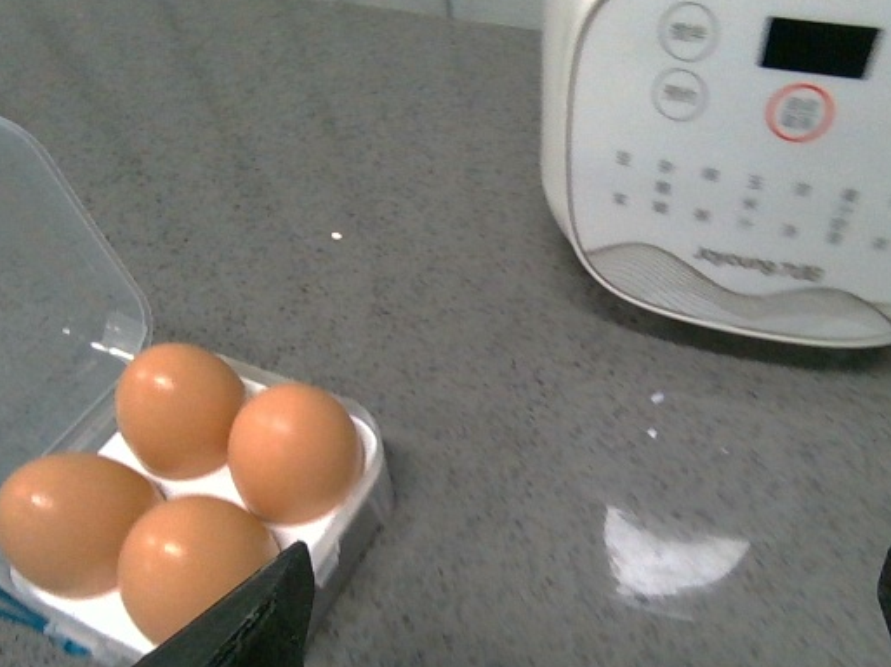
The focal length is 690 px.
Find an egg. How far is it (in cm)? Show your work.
Pixel: (68, 509)
Opposite edges: (32, 583), (100, 458)
Span in the image = √((100 - 32)² + (583 - 458)²) = 142 px
Physical span ≈ 4.0 cm
Depth = focal length × physical span / span in the image = 690 × 4.0 / 142 = 19.4 cm
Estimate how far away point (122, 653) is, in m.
0.199
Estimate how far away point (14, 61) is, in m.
0.543
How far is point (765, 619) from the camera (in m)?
0.223
